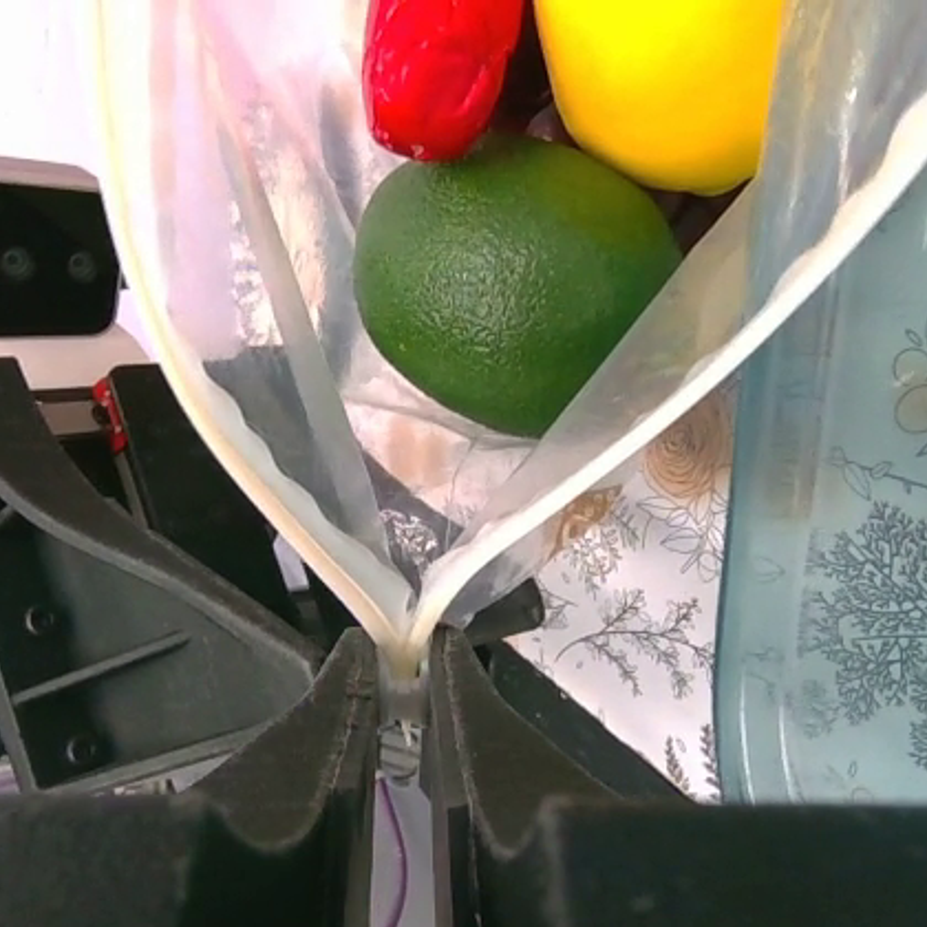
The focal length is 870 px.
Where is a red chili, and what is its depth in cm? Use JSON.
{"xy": [438, 54], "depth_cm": 17.0}
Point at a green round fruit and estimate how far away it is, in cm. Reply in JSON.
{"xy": [506, 265], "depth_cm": 17.9}
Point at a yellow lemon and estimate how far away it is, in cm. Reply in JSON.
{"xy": [663, 82], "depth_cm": 16.9}
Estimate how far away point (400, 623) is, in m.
0.14
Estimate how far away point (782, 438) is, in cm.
23.7
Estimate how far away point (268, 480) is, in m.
0.14
